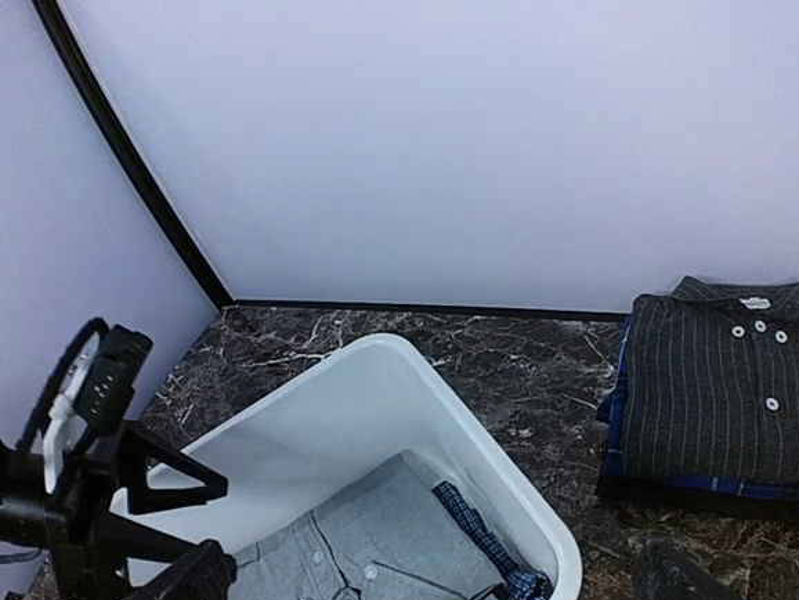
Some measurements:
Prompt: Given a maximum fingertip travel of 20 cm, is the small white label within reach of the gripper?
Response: no

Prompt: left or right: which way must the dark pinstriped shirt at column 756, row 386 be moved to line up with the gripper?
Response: left

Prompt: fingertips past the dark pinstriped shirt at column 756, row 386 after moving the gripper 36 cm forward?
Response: yes

